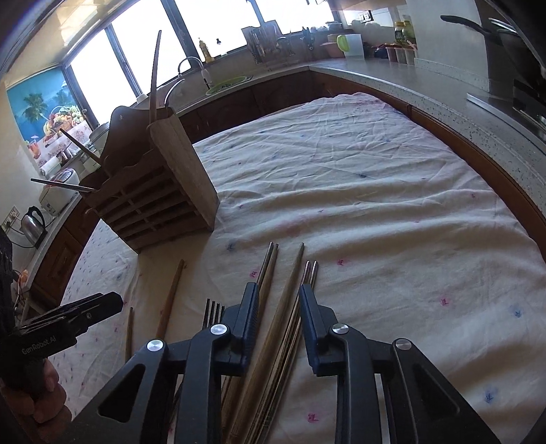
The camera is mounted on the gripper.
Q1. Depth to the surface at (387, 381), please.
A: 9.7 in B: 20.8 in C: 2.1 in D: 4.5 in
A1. C: 2.1 in

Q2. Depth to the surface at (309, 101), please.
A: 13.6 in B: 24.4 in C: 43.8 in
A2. C: 43.8 in

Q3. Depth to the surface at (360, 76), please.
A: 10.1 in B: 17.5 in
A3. B: 17.5 in

